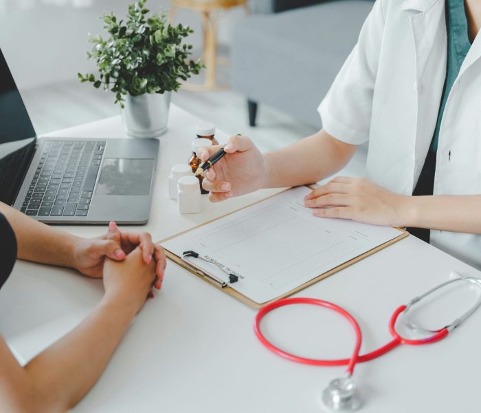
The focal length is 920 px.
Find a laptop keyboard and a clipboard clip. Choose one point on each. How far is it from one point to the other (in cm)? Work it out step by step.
Laptop keyboard: pixel (64, 179), depth ~ 158.6 cm
Clipboard clip: pixel (220, 267), depth ~ 135.8 cm
Difference across the image ~ 30.6 cm
Depth difference = 158.6 - 135.8 = 22.8 cm
Distance = sqrt(difference across the image**2 + depth difference**2) = sqrt(30.6**2 + 22.8**2) = 38.2 cm
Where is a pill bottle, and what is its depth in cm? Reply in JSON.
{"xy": [197, 160], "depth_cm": 158.7}
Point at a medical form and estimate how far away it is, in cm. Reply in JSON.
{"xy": [277, 244], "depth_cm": 141.5}
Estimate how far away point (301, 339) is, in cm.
123.4
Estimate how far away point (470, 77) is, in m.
1.54
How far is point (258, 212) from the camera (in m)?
1.51
